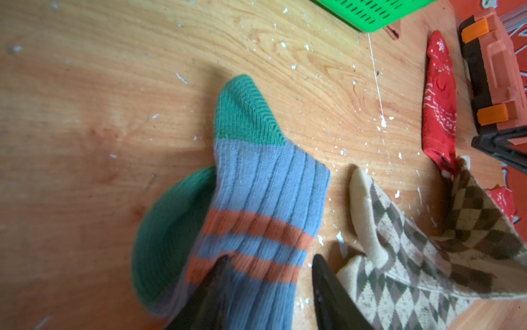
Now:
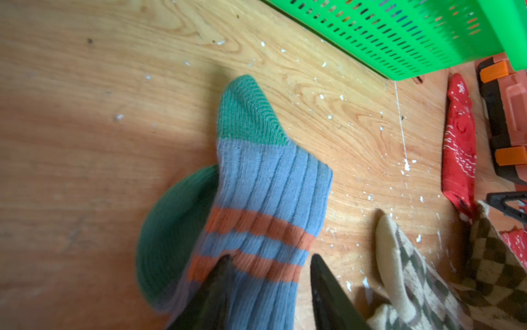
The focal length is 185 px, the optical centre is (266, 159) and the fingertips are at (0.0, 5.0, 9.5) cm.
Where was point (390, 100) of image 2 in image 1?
[363, 54]
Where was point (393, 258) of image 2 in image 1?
[364, 206]
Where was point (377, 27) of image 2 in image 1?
out of view
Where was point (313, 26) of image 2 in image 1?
out of view
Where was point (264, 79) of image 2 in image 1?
[212, 20]
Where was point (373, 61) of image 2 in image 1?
[344, 9]
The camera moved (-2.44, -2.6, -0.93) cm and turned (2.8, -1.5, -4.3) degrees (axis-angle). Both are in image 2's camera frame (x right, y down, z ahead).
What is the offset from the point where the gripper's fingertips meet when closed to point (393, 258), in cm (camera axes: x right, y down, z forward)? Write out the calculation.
In image 1: (364, 206)
Lens distortion: small, but non-square pixels can throw off triangulation
Depth ≈ 14.7 cm
Right of the camera ≈ 10.1 cm
Down from the camera ≈ 7.3 cm
Offset = (right, down, depth) − fingertips = (10.1, 7.3, 14.7) − (0.0, 5.0, 9.5) = (10.1, 2.3, 5.2) cm
Is that point where the fingertips would close? no
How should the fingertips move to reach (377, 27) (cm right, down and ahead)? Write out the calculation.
In image 1: out of view, so can't triangulate
Depth ≈ 14.3 cm
Right of the camera ≈ 8.6 cm
Down from the camera ≈ -9.6 cm
Offset = (right, down, depth) − fingertips = (8.6, -9.6, 14.3) − (0.0, 5.0, 9.5) = (8.6, -14.6, 4.8) cm
Is that point where the fingertips would close? no
